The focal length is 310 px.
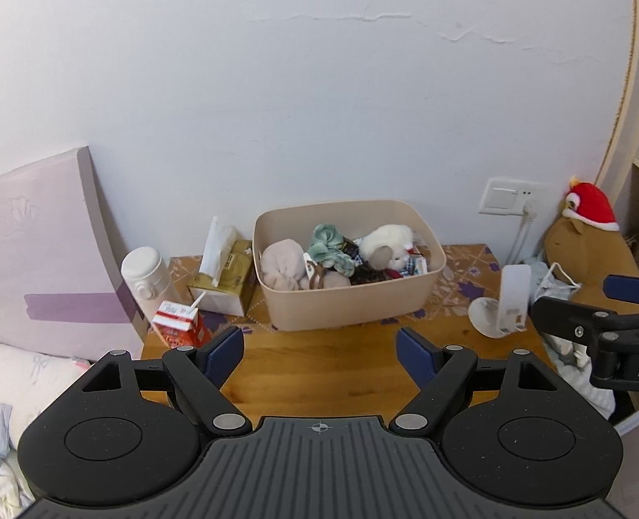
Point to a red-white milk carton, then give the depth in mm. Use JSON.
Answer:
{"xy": [179, 324], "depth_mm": 355}

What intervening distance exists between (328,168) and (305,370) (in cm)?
33.6

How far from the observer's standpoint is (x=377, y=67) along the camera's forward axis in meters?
0.399

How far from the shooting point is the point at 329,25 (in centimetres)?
35.1

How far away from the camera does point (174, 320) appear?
359 mm

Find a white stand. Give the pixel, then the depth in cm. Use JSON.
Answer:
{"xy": [506, 306], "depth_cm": 43.8}

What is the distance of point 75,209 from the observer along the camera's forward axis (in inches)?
17.36

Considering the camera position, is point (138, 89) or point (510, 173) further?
point (510, 173)

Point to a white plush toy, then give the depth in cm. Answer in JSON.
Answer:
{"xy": [387, 242], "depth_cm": 46.1}

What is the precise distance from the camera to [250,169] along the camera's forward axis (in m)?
0.505

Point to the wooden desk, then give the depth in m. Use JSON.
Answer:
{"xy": [322, 364], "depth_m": 0.461}

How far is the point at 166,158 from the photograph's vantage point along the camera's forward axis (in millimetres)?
468

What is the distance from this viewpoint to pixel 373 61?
39.3 cm

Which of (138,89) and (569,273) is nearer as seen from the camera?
(138,89)

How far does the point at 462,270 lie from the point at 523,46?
18.63 inches

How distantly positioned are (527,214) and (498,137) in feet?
0.763

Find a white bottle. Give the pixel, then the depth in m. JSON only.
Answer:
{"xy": [146, 277], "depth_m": 0.358}

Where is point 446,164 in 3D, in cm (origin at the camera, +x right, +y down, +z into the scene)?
(23.4, -17.6, 51.6)

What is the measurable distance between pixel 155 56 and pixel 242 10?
0.152 metres

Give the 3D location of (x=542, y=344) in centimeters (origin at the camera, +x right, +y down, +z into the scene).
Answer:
(40.5, 15.3, 43.6)

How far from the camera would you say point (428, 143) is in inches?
19.27

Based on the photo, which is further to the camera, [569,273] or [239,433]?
[569,273]

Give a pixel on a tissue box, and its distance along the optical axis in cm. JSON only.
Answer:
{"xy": [224, 279], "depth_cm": 49.7}
